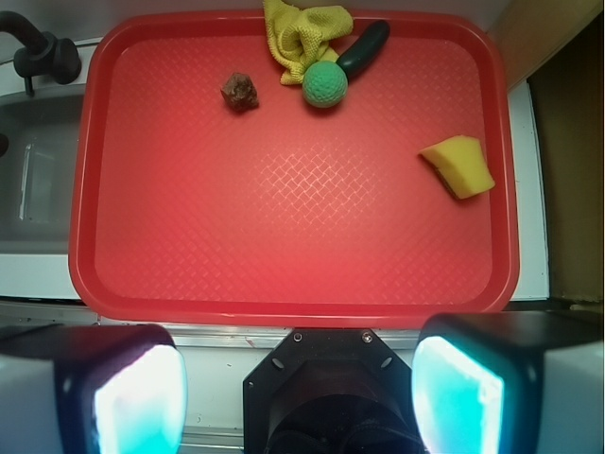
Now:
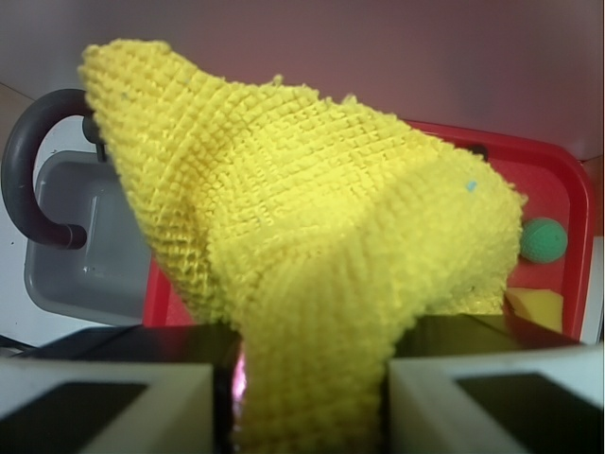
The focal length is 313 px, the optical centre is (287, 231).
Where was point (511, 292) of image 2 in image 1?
[435, 148]
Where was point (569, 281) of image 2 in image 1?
[492, 133]
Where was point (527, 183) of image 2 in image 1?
[434, 55]
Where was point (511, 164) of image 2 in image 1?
[415, 40]
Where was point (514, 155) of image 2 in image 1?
[415, 30]
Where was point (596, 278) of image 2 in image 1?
[522, 132]
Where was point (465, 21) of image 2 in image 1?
out of view
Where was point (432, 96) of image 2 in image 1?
out of view
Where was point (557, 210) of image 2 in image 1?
[467, 75]
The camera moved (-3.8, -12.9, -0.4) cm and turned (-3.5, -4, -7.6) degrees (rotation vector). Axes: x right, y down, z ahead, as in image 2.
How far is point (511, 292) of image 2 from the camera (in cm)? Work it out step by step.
In image 1: (435, 148)
Lens distortion: too large to triangulate
Estimated depth ~ 27.0 cm
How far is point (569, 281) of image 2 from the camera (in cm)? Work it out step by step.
In image 1: (492, 133)
Lens distortion: too large to triangulate
Estimated depth ~ 27.0 cm
